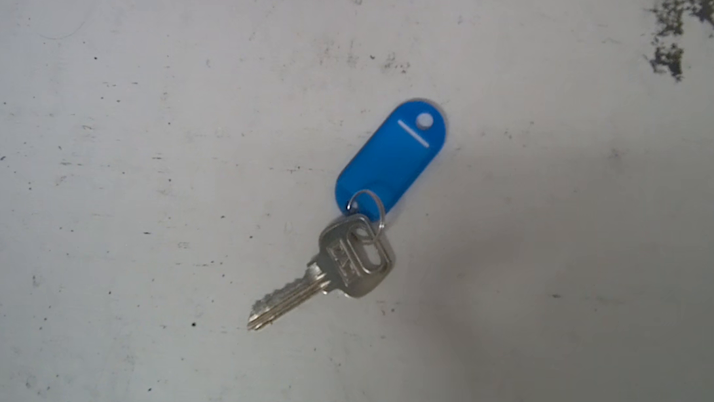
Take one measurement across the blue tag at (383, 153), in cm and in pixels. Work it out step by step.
Physical size ≈ 2.2 cm
Edges: (367, 140), (414, 179)
Size in the image = √((414 - 367)² + (179 - 140)²) = 61 px
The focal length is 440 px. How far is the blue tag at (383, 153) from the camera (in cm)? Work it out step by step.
Depth = focal length × physical size / size in the image = 440 × 2.2 / 61 = 15.9 cm
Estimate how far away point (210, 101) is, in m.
0.173
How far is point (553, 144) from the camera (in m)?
0.156
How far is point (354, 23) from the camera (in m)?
0.173
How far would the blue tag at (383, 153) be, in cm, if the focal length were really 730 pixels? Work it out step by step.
Depth = focal length × physical size / size in the image = 730 × 2.2 / 61 = 26.3 cm
